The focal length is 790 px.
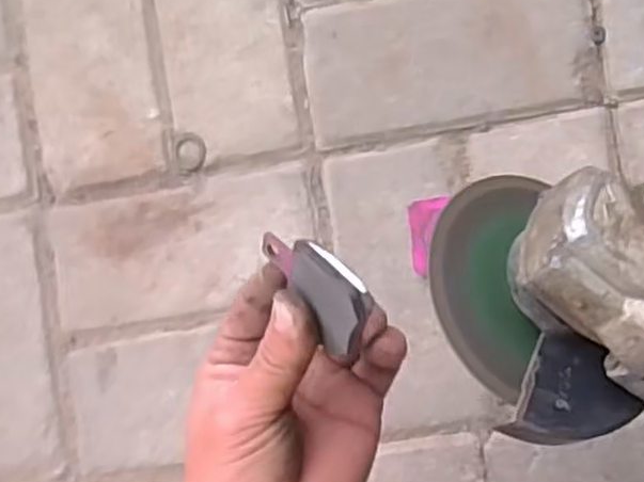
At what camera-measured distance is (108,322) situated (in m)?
0.580

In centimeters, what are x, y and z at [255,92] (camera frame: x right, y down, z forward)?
(-4.2, -10.2, 55.4)

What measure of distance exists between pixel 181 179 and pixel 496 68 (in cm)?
22.8

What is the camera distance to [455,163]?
518mm

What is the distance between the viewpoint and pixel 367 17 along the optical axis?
20.81 inches

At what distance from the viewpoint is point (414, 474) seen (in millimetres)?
518

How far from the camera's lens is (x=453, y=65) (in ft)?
1.682

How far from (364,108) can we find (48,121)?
22.6 centimetres

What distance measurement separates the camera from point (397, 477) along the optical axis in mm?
522

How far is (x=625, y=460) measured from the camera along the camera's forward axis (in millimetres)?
476

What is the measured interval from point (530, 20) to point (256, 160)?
8.07 inches

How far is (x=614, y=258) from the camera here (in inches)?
9.44

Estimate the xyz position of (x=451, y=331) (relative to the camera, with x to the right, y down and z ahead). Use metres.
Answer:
(0.046, 0.032, 0.276)

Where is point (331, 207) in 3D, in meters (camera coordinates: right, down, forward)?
(0.009, -0.023, 0.539)

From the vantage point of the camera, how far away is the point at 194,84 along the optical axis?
0.568m
